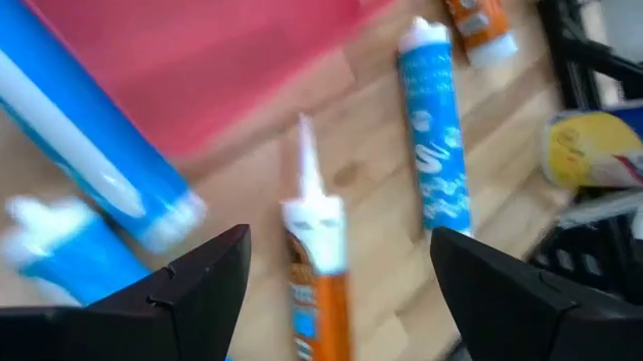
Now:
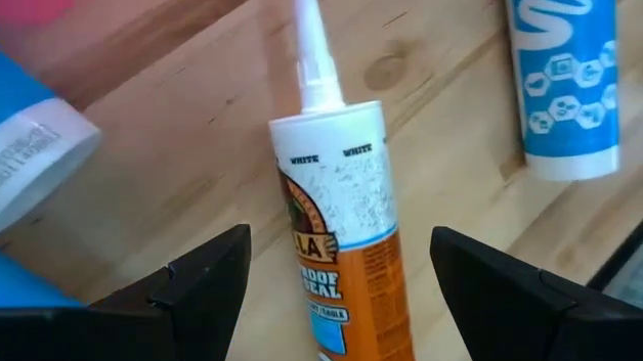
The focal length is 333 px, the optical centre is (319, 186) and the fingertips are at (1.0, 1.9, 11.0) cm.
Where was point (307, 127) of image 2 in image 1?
[302, 207]
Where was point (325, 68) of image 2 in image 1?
[313, 176]
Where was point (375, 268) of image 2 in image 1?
[335, 288]
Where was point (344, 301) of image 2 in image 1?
[318, 306]
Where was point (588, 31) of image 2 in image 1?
[448, 167]
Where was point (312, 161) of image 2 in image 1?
[303, 224]
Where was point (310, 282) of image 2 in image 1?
[297, 293]
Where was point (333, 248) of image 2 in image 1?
[313, 274]
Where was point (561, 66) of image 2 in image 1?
[437, 183]
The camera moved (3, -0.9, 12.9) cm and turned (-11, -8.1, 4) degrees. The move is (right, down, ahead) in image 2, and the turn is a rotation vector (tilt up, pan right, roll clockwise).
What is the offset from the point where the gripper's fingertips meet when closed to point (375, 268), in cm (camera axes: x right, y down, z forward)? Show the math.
Same point in image 1: (335, 288)
Lens distortion: small
Corrected for the turn = (335, 288) rotated by (11, 8.1, -4) degrees = (386, 219)
Shift in y = 219 - 268 = -49 px
Pixels from centre = 219 - 186 = 33 px
Depth = (focal length × move down - pixels from centre × move ahead) / shift = (333 × (-0.9) - 33 × 12.9) / (-49) = (-299.7 - 425.7) / (-49) = -725.4 / (-49) = 14.8 cm
Right of the camera = (x - centre x) × depth / focal length = (375 - 319) × 14.8 / 333 = 2.5 cm
Down from the camera = (y - centre y) × depth / focal length = (268 - 186) × 14.8 / 333 = 3.6 cm
From the fingertips = (right, down, depth) - fingertips = (2.5, 3.6, 14.8) - (1.0, 1.9, 11.0) = (1.5, 1.7, 3.8) cm
Between the fingers? no
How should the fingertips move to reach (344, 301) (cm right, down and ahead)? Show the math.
Same point in image 1: (318, 306)
Lens distortion: small
Corrected for the turn = (318, 306) rotated by (11, 8.1, -4) degrees = (370, 237)
Shift in y = 237 - 301 = -64 px
Pixels from centre = 237 - 186 = 51 px
Depth = (focal length × move down - pixels from centre × move ahead) / shift = (333 × (-0.9) - 51 × 12.9) / (-64) = (-299.7 - 657.9) / (-64) = -957.6 / (-64) = 15.0 cm
Right of the camera = (x - centre x) × depth / focal length = (344 - 319) × 15.0 / 333 = 1.1 cm
Down from the camera = (y - centre y) × depth / focal length = (301 - 186) × 15.0 / 333 = 5.2 cm
From the fingertips = (right, down, depth) - fingertips = (1.1, 5.2, 15.0) - (1.0, 1.9, 11.0) = (0.1, 3.3, 4.0) cm
Between the fingers? no
